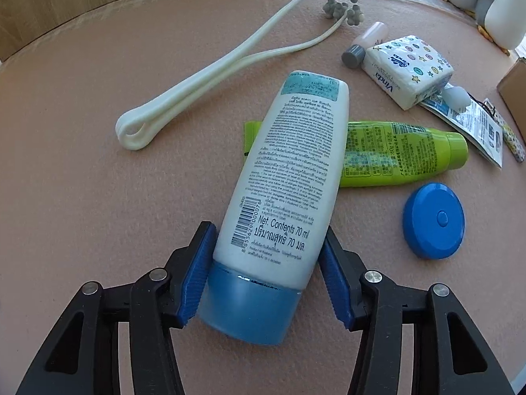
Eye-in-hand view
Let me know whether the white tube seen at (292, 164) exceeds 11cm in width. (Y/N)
N.
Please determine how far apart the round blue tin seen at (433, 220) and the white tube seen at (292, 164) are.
9.7cm.
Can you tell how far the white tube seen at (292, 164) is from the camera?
10.6cm.
